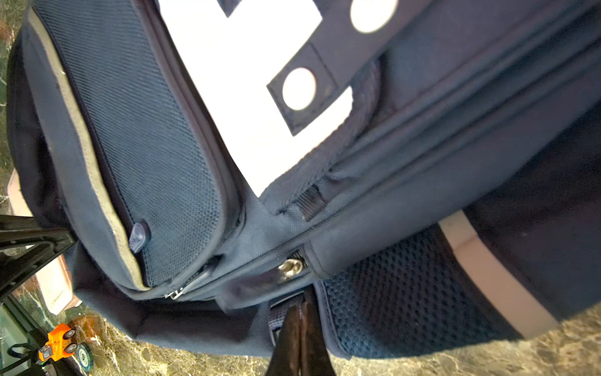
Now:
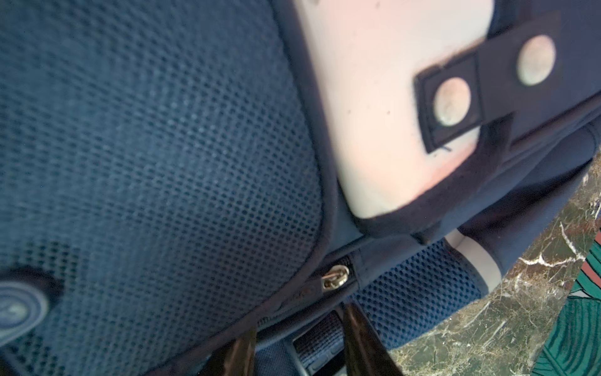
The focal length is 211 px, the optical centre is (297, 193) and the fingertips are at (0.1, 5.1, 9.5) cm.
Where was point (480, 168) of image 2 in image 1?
[343, 138]
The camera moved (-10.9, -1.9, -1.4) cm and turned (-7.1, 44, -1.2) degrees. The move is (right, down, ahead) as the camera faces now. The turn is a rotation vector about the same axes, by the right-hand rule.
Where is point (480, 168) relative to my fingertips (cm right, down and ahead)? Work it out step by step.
Match in image 1: (343, 138)
Lens distortion: small
Corrected for the turn = (343, 138) rotated by (7.1, -44, 1.2) degrees = (166, 96)
Parallax in x = 166 − 480 = -314 px
Pixels from centre = 166 − 297 = -131 px
Depth = (focal length × move right − pixels from centre × move ahead) / parallax = (211 × (-10.9) − (-131) × (-1.4)) / (-314) = (-2299.9 − 183.4) / (-314) = -2483.3 / (-314) = 7.9 cm
Right of the camera = (x − centre x) × depth / focal length = (480 − 297) × 7.9 / 211 = 6.9 cm
Down from the camera = (y − centre y) × depth / focal length = (168 − 193) × 7.9 / 211 = -0.9 cm
From the fingertips = (right, down, depth) − fingertips = (6.9, -0.9, 7.9) − (0.1, 5.1, 9.5) = (6.8, -6.0, -1.6) cm
Between the fingers? no
